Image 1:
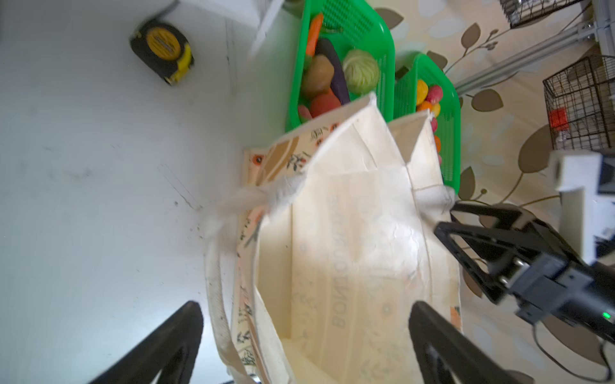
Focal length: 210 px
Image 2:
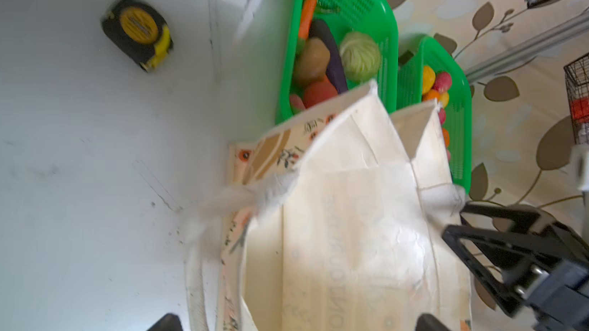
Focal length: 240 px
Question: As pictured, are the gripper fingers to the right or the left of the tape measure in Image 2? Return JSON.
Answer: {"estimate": "right"}

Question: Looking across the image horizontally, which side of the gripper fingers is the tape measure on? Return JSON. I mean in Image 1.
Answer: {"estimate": "left"}

